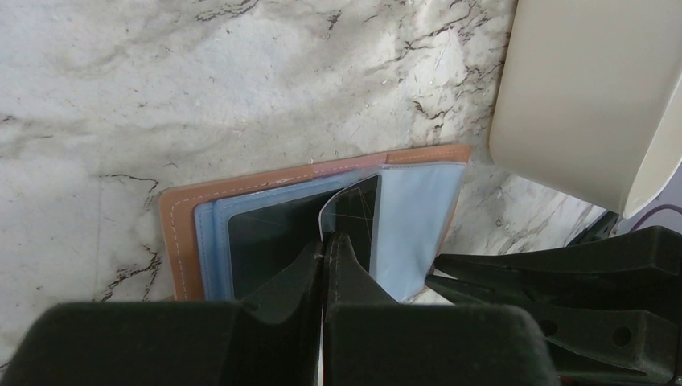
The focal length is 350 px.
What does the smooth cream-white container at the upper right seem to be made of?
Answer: Plastic
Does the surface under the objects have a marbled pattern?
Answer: Yes, it has a marbled pattern with dark veins.
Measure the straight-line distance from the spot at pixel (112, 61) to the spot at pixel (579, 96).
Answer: ~7.5 inches
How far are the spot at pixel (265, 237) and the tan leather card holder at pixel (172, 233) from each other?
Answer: ~1.4 inches
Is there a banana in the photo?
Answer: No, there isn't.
